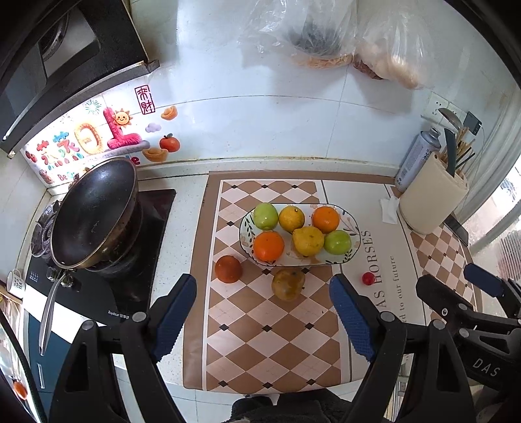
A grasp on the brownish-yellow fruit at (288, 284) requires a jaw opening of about 56 mm.
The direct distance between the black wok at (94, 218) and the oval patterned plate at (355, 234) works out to 686 mm.
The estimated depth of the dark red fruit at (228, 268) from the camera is 366 mm.
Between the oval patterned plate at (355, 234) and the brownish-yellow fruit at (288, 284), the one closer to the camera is the brownish-yellow fruit.
